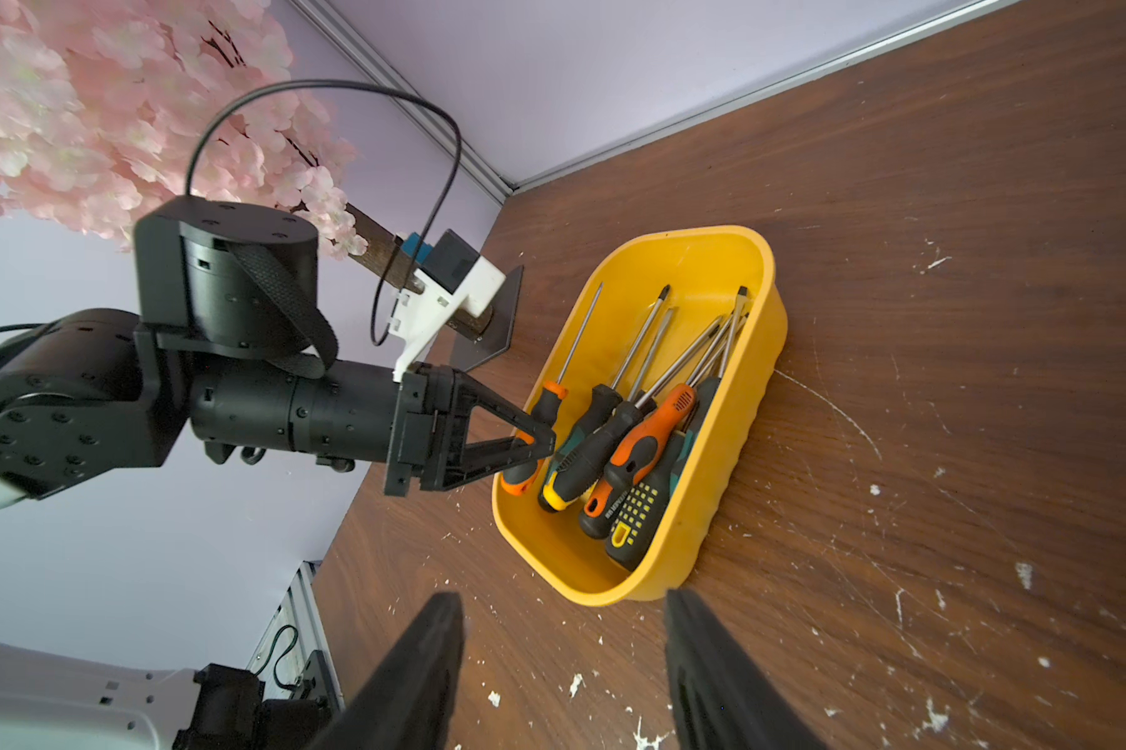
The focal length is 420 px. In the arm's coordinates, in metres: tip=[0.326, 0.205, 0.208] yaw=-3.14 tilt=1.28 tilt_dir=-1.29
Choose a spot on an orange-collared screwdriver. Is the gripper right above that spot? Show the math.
Orange-collared screwdriver: pixel (510, 485)
Spot straight below the gripper: (820, 697)
Gap right in the picture ≈ -0.158 m
Gap up in the picture ≈ 0.132 m
Picture right, in the arm's axes = (cos(yaw), sin(yaw)) = (cos(-3.14), sin(-3.14)) = (-1.000, -0.002)
Picture up, in the arm's axes = (-sin(yaw), cos(yaw)) = (0.002, -1.000)
Move = gap right × picture right + gap up × picture up = -0.158 × (-1.000, -0.002) + 0.132 × (0.002, -1.000) = (0.158, -0.132) m
Goal = tip + move = (0.326, 0.205) + (0.158, -0.132) = (0.484, 0.073) m
Distance to move = √(0.158² + (-0.132)²) = 0.206 m
Lined up (within 0.02 m)? 0.206 ≥ 0.02, so no
